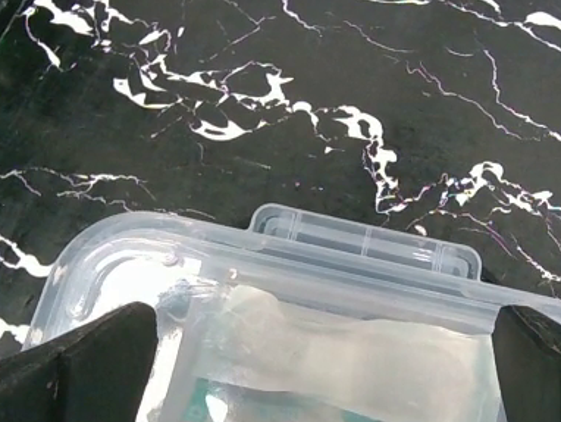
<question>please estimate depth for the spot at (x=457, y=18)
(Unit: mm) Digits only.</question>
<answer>326</answer>
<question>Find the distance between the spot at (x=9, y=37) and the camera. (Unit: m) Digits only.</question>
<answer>0.348</answer>
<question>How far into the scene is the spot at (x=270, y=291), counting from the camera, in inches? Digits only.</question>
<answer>6.5</answer>
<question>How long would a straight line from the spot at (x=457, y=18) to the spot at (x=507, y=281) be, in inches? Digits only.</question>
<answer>6.0</answer>
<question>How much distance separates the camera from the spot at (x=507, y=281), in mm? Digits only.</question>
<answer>279</answer>
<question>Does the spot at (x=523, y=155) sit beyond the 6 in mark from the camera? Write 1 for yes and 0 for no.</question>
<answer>1</answer>
